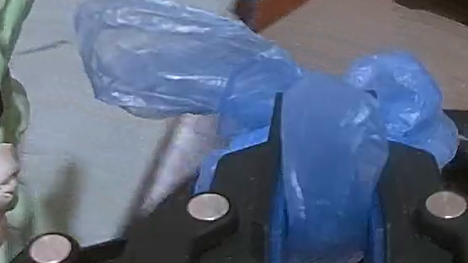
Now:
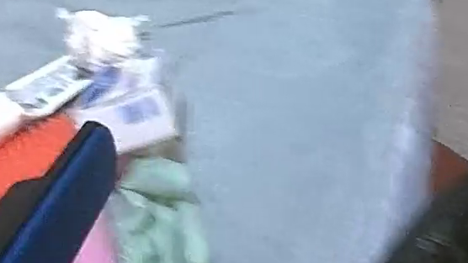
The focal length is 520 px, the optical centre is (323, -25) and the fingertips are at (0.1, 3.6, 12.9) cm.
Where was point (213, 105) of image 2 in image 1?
[47, 115]
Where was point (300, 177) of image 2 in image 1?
[100, 167]
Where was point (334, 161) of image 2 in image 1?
[122, 155]
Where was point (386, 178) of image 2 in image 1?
[161, 168]
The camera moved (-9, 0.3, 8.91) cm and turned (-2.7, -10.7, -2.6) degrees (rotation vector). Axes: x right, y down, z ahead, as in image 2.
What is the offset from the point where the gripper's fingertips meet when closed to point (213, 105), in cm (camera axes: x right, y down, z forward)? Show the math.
Match in image 1: (47, 115)
Lens distortion: too large to triangulate
Depth by eye ≈ 35.0 cm
Right of the camera ≈ -7.7 cm
Down from the camera ≈ 9.1 cm
Offset = (right, down, depth) − fingertips = (-7.7, 9.1, 35.0) − (0.1, 3.6, 12.9) = (-7.8, 5.5, 22.1) cm
If I closed now, would that point be between the fingertips? no
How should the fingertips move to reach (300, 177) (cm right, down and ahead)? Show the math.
Match in image 1: (100, 167)
Lens distortion: too large to triangulate
Depth by eye ≈ 27.8 cm
Right of the camera ≈ -1.3 cm
Down from the camera ≈ 11.4 cm
Offset = (right, down, depth) − fingertips = (-1.3, 11.4, 27.8) − (0.1, 3.6, 12.9) = (-1.4, 7.8, 14.9) cm
If I closed now, would that point be between the fingertips? no
